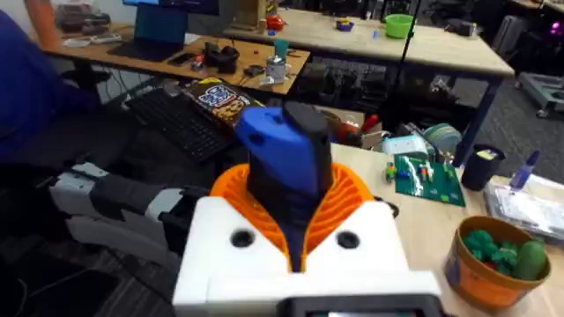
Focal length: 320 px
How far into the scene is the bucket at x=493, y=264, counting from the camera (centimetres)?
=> roughly 54.5 centimetres
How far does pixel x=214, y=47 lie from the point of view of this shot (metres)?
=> roughly 1.717 metres
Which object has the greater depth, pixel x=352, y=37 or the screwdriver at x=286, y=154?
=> pixel x=352, y=37
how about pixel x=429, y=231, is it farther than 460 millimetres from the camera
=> yes
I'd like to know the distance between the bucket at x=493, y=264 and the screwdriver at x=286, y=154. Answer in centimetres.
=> roughly 55.9 centimetres
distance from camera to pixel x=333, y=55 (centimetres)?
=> roughly 217.2 centimetres
